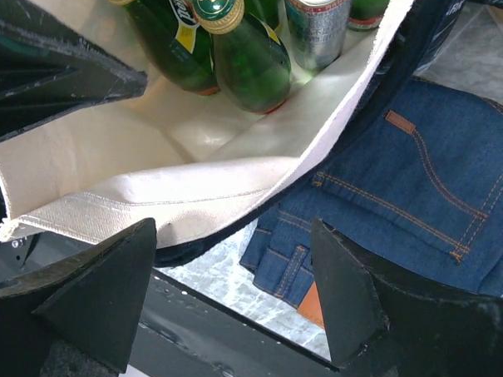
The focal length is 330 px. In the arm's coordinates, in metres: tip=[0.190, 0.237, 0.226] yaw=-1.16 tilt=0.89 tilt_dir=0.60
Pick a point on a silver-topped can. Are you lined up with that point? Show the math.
Silver-topped can: at (318, 12)
Spot straight below the gripper: (231, 227)
Error right in the picture ~ 0.038 m
Error up in the picture ~ 0.140 m
Picture right, in the arm's axes = (cos(yaw), sin(yaw)) = (cos(-1.16), sin(-1.16)) = (0.399, -0.917)
Picture up, in the arm's axes = (-sin(yaw), cos(yaw)) = (0.917, 0.399)
Move = error right * picture right + error up * picture up = 0.038 * (0.399, -0.917) + 0.140 * (0.917, 0.399) = (0.144, 0.021) m
New position = tip + move = (0.190, 0.237) + (0.144, 0.021) = (0.334, 0.258) m
Distance to move = sqrt(0.144**2 + 0.021**2) = 0.146 m
Lined up (within 0.02 m)? 0.146 >= 0.02, so no
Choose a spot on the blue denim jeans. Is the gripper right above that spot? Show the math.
Blue denim jeans: at (411, 187)
Spot straight below the gripper: (231, 227)
Error right in the picture ~ 0.122 m
Error up in the picture ~ 0.017 m
Picture right, in the arm's axes = (cos(yaw), sin(yaw)) = (cos(-1.16), sin(-1.16)) = (0.399, -0.917)
Picture up, in the arm's axes = (-sin(yaw), cos(yaw)) = (0.917, 0.399)
Move = error right * picture right + error up * picture up = 0.122 * (0.399, -0.917) + 0.017 * (0.917, 0.399) = (0.064, -0.105) m
New position = tip + move = (0.190, 0.237) + (0.064, -0.105) = (0.254, 0.132) m
Distance to move = sqrt(0.064**2 + (-0.105)**2) = 0.123 m
Lined up (within 0.02 m)? 0.123 >= 0.02, so no
